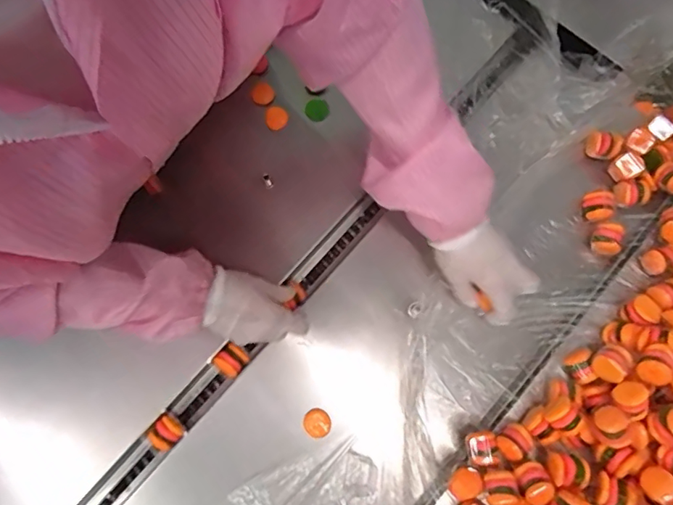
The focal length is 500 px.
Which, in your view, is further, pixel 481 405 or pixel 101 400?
pixel 101 400

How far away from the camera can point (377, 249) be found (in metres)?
0.575

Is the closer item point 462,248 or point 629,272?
point 462,248

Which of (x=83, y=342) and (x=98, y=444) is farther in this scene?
(x=83, y=342)

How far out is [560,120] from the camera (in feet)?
1.931

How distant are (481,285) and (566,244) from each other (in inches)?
6.13

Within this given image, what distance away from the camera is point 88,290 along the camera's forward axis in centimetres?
43.1

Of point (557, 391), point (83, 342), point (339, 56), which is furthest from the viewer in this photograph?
point (83, 342)

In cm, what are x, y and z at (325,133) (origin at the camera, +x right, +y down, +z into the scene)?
(-1.4, -14.8, 61.8)

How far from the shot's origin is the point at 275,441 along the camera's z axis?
535mm

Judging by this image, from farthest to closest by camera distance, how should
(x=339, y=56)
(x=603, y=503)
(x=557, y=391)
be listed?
(x=557, y=391) → (x=603, y=503) → (x=339, y=56)

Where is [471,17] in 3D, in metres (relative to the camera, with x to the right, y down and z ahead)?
(0.169, -0.292, 0.621)

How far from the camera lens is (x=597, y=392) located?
1.603ft

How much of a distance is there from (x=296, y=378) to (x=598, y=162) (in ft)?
1.420

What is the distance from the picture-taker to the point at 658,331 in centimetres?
48.3

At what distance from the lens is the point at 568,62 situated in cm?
62.0

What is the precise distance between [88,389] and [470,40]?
0.964 meters

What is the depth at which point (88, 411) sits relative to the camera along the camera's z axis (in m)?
1.002

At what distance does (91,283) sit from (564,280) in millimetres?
483

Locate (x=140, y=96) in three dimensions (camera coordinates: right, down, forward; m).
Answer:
(-0.115, -0.092, 0.292)

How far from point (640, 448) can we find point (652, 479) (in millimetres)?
27

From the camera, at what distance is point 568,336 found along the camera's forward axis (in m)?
0.529

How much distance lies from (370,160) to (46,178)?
1.003 ft
